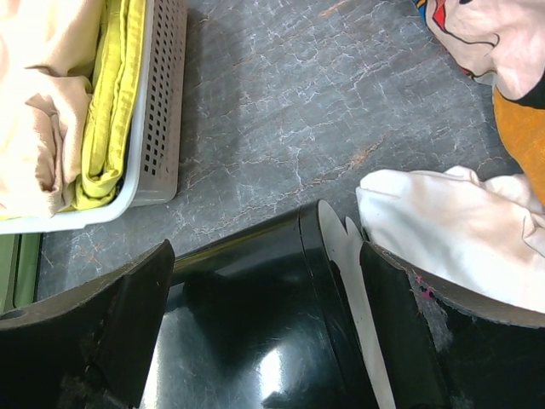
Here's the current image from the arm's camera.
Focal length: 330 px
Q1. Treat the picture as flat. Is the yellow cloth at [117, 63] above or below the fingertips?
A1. Above

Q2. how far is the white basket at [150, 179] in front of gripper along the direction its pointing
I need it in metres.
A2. 0.15 metres

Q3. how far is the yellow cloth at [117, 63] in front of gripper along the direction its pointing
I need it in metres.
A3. 0.21 metres

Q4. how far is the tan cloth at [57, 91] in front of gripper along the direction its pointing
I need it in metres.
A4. 0.16 metres

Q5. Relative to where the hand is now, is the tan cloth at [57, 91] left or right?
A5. Left

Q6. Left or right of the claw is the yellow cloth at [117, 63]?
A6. Left

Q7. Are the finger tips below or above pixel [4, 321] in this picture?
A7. Above

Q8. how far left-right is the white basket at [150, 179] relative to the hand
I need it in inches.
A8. 4 inches left

